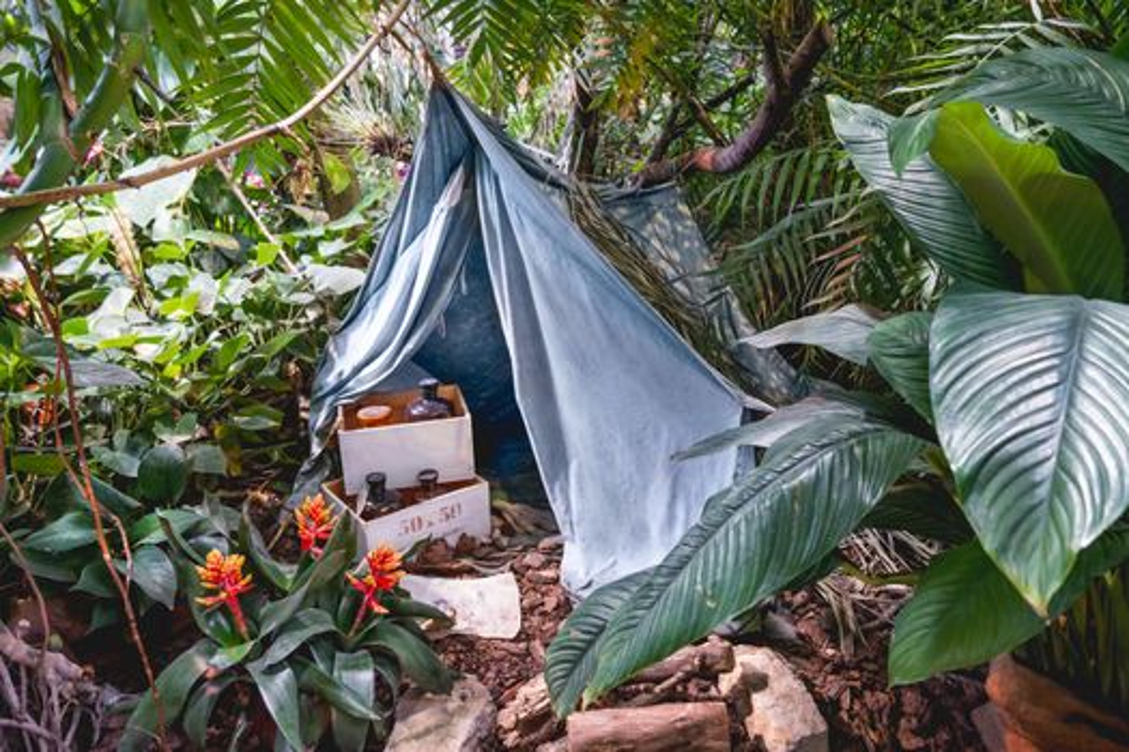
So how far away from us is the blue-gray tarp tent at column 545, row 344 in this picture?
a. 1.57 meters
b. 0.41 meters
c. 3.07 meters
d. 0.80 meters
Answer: c
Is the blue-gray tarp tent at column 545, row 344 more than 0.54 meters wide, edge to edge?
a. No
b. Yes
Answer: b
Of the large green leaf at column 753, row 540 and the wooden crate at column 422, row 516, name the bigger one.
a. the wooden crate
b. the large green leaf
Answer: b
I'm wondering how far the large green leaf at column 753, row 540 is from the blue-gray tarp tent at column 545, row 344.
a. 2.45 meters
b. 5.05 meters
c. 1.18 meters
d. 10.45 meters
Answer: c
